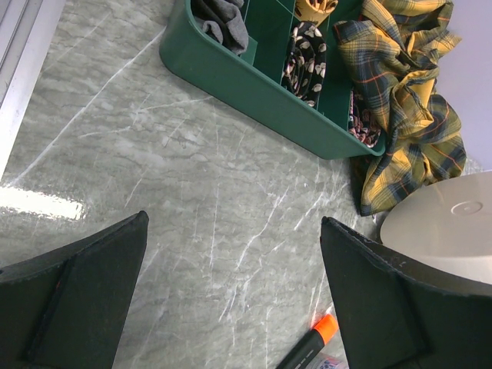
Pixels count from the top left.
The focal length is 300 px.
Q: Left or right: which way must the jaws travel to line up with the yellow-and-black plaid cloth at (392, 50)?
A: Right
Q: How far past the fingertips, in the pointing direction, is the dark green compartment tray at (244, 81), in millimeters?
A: 187 millimeters
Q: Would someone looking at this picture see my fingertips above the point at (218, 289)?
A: Yes
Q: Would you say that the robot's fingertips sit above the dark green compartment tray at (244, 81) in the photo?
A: No
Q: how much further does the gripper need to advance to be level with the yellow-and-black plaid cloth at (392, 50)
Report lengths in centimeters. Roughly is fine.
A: 29 centimeters
